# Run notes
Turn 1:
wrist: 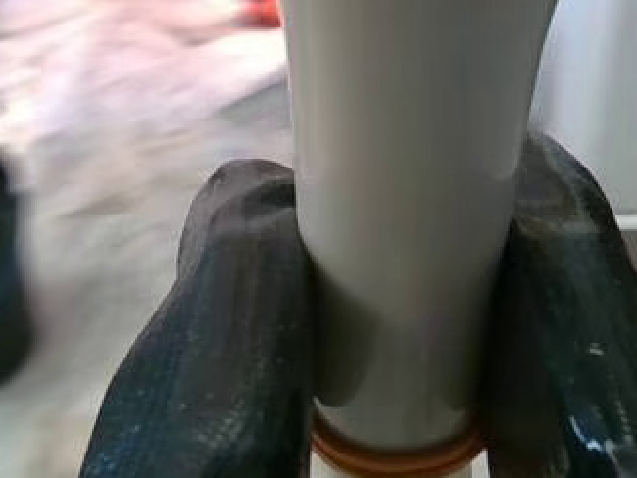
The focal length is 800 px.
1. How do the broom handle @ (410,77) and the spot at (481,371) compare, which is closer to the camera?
The broom handle @ (410,77).
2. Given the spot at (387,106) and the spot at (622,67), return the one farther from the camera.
The spot at (622,67).
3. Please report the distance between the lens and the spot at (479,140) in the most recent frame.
About 0.065 m.
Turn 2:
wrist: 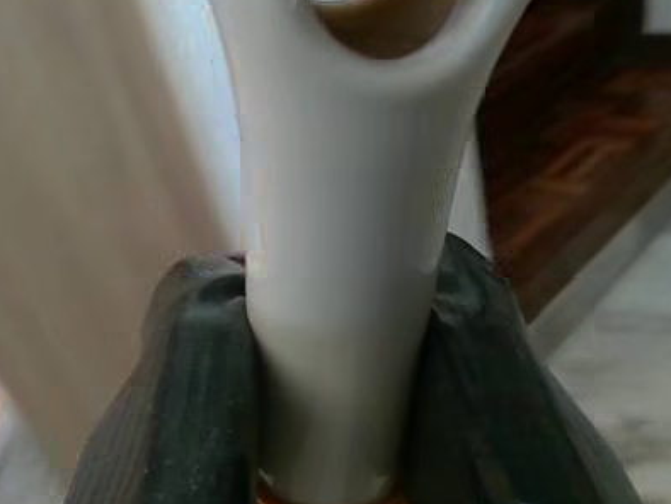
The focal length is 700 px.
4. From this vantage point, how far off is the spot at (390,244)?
About 0.067 m.
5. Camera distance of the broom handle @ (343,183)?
About 0.064 m.
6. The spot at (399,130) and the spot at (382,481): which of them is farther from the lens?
The spot at (382,481).
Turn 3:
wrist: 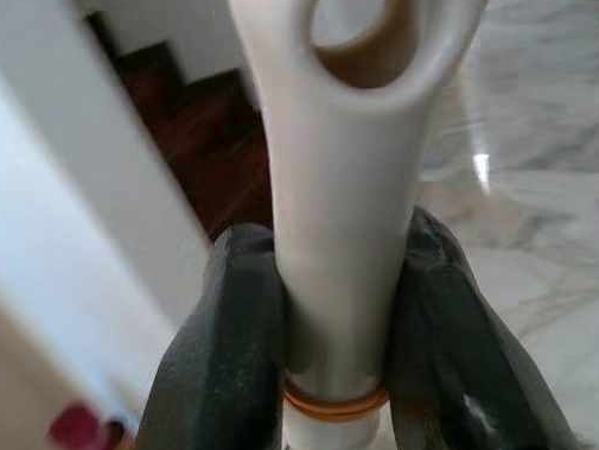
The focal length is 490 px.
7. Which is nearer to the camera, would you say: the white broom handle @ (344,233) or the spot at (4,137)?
The white broom handle @ (344,233).
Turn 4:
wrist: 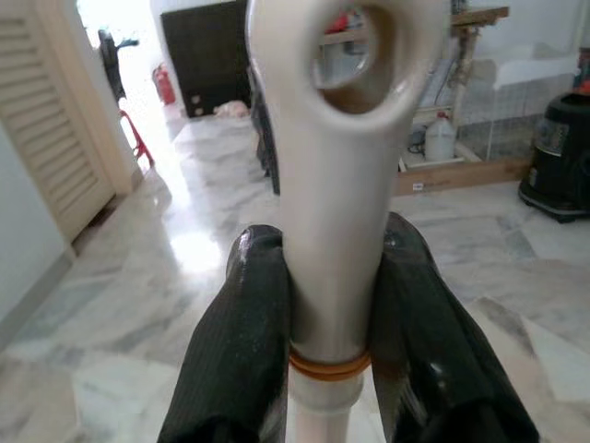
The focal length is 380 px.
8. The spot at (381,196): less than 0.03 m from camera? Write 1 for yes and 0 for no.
0
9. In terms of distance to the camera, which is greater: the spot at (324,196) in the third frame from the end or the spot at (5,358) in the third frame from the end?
The spot at (5,358) in the third frame from the end.
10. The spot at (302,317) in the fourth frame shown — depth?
About 0.079 m.
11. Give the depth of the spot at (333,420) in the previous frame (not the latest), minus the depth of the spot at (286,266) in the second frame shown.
0.021 m.
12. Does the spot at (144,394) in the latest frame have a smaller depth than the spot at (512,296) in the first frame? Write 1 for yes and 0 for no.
0
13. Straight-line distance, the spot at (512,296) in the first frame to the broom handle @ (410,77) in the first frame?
About 0.023 m.
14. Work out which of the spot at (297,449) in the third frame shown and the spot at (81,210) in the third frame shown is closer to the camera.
The spot at (297,449) in the third frame shown.
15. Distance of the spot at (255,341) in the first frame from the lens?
About 0.063 m.
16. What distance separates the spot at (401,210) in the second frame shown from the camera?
About 0.066 m.
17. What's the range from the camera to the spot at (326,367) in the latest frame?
About 0.085 m.
